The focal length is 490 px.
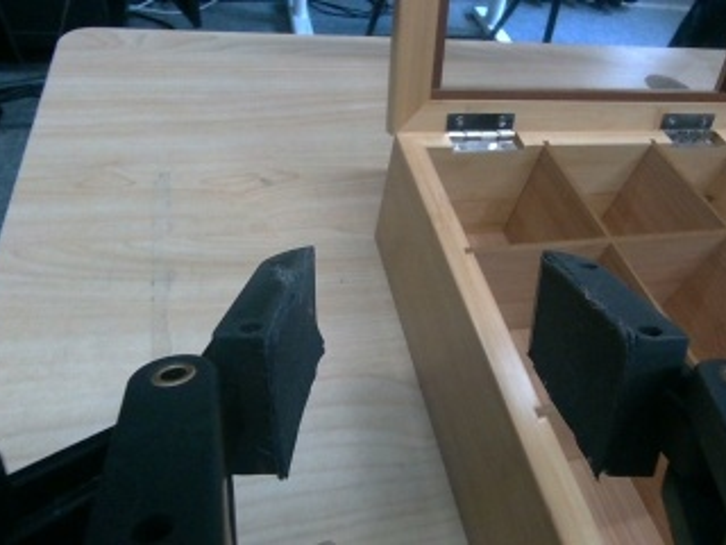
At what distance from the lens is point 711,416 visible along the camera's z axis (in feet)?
0.200

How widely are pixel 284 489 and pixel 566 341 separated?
0.153m

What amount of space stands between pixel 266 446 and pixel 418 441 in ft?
0.511

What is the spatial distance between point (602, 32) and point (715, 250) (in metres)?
2.189

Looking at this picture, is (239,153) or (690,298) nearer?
(690,298)

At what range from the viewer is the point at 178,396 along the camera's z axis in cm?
6.5

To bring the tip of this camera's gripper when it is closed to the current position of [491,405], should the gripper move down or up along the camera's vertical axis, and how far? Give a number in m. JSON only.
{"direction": "down", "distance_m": 0.038}

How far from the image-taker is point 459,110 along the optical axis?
0.246m

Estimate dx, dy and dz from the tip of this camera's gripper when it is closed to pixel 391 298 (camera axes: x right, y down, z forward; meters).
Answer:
(0.002, 0.007, 0.159)

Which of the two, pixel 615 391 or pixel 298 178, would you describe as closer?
pixel 615 391

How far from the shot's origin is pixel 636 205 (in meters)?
0.285

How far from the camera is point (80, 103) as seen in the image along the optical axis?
34.6 centimetres

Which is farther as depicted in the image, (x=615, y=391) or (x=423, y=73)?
(x=423, y=73)

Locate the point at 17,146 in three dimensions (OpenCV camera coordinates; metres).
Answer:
(-0.801, -0.293, 1.165)

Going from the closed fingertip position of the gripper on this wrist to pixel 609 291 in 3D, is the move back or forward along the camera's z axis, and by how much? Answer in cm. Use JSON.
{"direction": "back", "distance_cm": 2.9}

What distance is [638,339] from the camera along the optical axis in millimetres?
71

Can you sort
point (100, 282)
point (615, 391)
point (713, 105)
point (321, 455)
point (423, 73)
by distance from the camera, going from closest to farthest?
point (615, 391) → point (321, 455) → point (423, 73) → point (100, 282) → point (713, 105)

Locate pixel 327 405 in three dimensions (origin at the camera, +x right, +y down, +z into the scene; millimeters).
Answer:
(-16, 61, 228)

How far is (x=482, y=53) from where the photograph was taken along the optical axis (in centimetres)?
47.1

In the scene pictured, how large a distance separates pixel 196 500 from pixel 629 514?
217 millimetres

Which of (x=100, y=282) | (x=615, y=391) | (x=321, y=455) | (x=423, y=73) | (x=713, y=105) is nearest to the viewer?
(x=615, y=391)

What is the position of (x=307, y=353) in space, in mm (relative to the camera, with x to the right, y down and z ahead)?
(-11, 16, 98)

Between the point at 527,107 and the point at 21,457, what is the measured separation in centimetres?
27.8

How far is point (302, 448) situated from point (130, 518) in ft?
0.573

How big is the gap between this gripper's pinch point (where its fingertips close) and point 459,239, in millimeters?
94

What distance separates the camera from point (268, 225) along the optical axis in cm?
29.5

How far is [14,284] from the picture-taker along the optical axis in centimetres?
24.8
